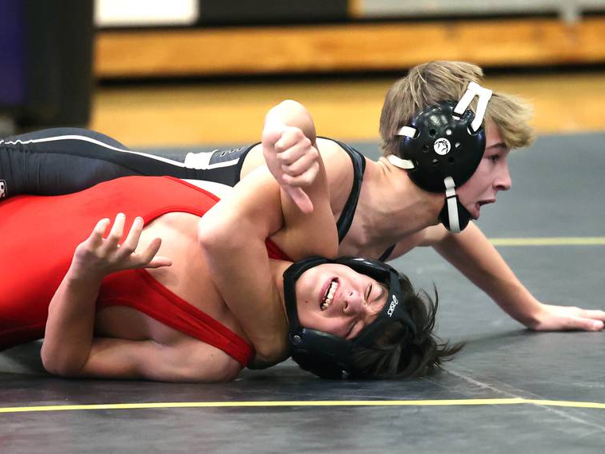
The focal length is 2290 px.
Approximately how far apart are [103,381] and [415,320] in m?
0.75

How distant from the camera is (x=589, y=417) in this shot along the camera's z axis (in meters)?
4.67

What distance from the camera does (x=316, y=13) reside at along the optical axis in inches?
806

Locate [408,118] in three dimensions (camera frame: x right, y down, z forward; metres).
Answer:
(0.27, -0.27, 5.76)

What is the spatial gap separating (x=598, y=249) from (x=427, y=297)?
2.82 meters

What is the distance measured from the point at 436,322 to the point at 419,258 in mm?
1924

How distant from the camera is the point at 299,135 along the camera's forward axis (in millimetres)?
4683

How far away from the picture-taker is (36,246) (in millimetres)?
5499

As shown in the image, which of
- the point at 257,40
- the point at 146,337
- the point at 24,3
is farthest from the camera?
the point at 257,40

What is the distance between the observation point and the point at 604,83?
20068 mm

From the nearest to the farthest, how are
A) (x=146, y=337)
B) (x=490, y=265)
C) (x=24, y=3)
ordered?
(x=146, y=337) → (x=490, y=265) → (x=24, y=3)

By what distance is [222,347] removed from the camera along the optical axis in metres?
5.27

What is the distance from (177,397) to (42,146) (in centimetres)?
142

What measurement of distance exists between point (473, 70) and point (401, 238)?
509 mm

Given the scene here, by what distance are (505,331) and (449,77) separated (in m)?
0.97

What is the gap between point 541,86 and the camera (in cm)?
1976

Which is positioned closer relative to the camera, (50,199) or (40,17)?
(50,199)

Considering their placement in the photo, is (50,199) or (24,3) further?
(24,3)

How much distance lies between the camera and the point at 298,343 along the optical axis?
510 centimetres

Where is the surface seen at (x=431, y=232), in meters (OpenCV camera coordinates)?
(0.36, 0.02, 6.43)

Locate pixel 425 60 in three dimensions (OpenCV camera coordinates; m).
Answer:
(1.09, -1.48, 20.29)

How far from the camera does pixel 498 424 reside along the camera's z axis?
4.58m
